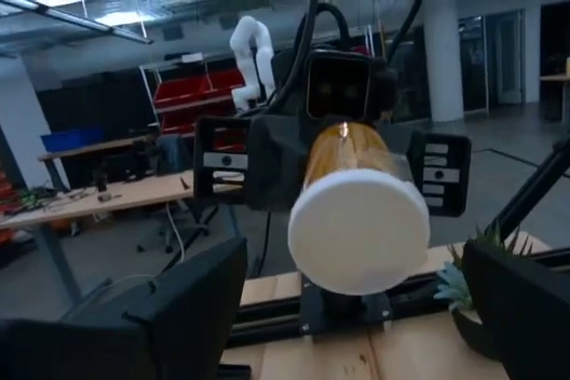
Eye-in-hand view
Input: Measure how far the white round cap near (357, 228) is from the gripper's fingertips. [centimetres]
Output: 1
